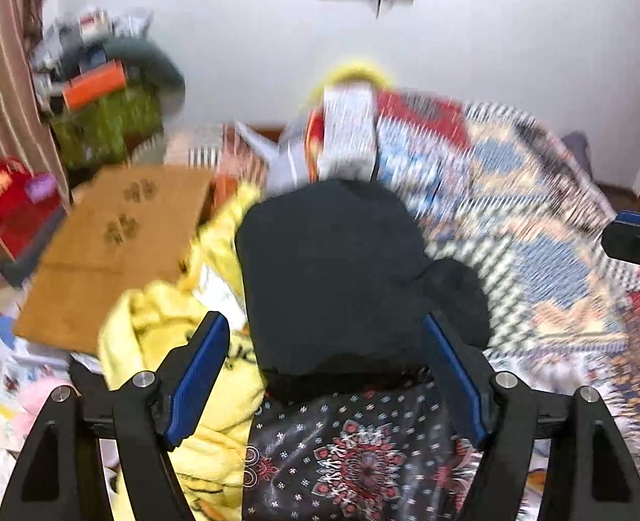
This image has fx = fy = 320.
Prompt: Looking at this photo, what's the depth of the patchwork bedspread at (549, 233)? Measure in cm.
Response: 39.8

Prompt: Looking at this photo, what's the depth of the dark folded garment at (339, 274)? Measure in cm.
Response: 32.0

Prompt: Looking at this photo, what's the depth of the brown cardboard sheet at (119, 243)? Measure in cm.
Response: 50.4

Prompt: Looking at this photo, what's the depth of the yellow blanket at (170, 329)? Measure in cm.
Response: 31.6

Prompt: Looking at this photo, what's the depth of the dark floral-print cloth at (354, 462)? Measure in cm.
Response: 23.8

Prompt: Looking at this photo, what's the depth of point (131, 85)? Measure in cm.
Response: 104.4

